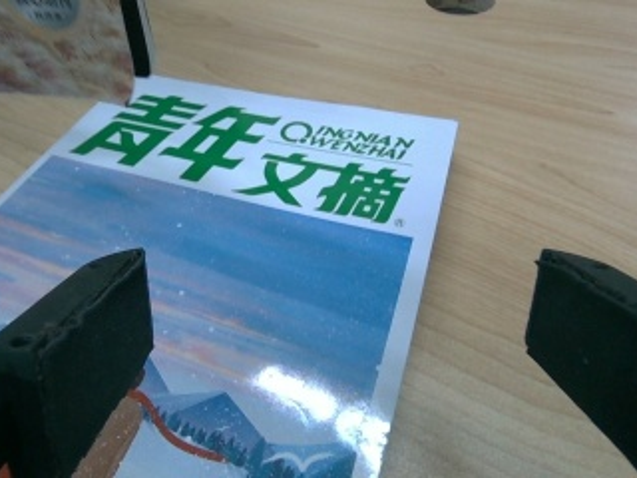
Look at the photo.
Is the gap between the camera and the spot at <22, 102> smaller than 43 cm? Yes
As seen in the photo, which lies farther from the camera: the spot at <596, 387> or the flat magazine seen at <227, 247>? I think the flat magazine seen at <227, 247>.
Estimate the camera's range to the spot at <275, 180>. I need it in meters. Roughly 0.186 m from the viewpoint.
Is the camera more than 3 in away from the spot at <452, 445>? Yes
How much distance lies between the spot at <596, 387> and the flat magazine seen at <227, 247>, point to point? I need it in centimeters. Estimated: 12.2 cm.
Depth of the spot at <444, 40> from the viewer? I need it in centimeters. The camera is 28.4 cm from the spot at <444, 40>.
